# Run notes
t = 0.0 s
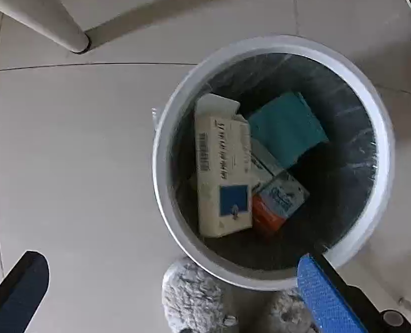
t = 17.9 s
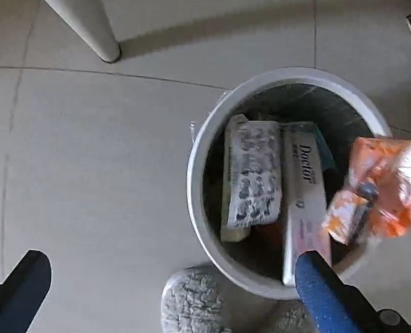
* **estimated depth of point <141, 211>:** 57.4 centimeters.
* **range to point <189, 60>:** 57.9 centimeters.
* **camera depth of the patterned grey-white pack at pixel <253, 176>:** 32.6 centimeters.
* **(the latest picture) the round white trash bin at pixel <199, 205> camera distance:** 30.7 centimeters.
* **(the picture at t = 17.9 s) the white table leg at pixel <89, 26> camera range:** 37.3 centimeters.
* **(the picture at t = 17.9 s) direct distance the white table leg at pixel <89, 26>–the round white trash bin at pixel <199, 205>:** 28.9 centimeters.
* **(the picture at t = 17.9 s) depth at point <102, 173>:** 56.6 centimeters.
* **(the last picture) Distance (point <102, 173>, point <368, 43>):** 67.4 centimeters.
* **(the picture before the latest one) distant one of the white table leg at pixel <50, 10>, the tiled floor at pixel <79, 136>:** The tiled floor.
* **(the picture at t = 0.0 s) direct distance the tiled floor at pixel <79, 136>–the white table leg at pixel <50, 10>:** 25.8 centimeters.
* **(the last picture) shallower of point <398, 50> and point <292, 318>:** Point <292, 318>.
